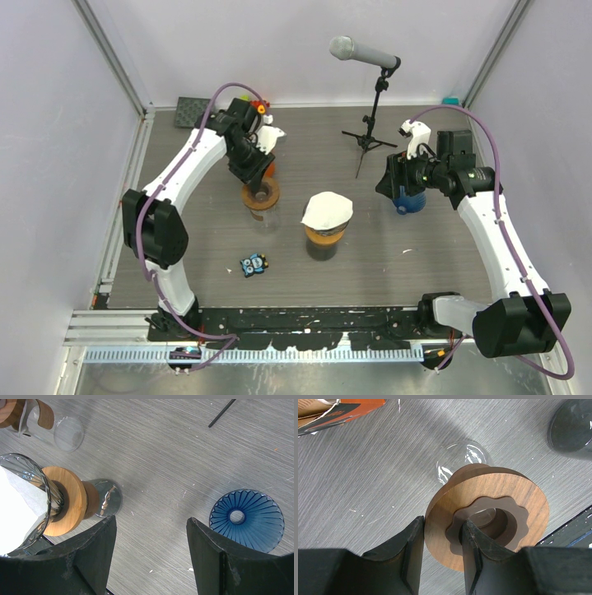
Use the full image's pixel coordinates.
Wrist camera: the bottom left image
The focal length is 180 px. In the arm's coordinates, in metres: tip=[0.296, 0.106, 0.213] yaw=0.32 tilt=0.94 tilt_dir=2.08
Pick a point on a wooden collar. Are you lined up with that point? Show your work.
Wooden collar: at (67, 501)
Going straight down, the gripper lands at: (178, 512)
Offset right in the image ≈ -0.138 m
Offset up in the image ≈ 0.019 m
Image right, in the arm's axes = (cos(yaw), sin(yaw)) = (cos(0.32), sin(0.32)) = (0.949, 0.315)
Image up, in the arm's axes = (-sin(yaw), cos(yaw)) = (-0.315, 0.949)
Move = offset right × image right + offset up × image up = -0.138 × (0.949, 0.315) + 0.019 × (-0.315, 0.949) = (-0.137, -0.025) m
New position = tip + move = (0.296, 0.106) + (-0.137, -0.025) = (0.159, 0.081) m
Length of the move = √((-0.137)² + (-0.025)²) = 0.139 m
Lined up (within 0.02 m)? 0.139 ≥ 0.02, so no
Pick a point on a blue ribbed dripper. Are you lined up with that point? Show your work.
Blue ribbed dripper: at (247, 520)
Going straight down, the gripper lands at: (178, 512)
Offset right in the image ≈ 0.119 m
Offset up in the image ≈ -0.012 m
Image right, in the arm's axes = (cos(yaw), sin(yaw)) = (cos(0.32), sin(0.32)) = (0.949, 0.315)
Image up, in the arm's axes = (-sin(yaw), cos(yaw)) = (-0.315, 0.949)
Move = offset right × image right + offset up × image up = 0.119 × (0.949, 0.315) + (-0.012) × (-0.315, 0.949) = (0.117, 0.026) m
New position = tip + move = (0.296, 0.106) + (0.117, 0.026) = (0.413, 0.132) m
Length of the move = √(0.117² + 0.026²) = 0.120 m
Lined up (within 0.02 m)? 0.120 ≥ 0.02, so no
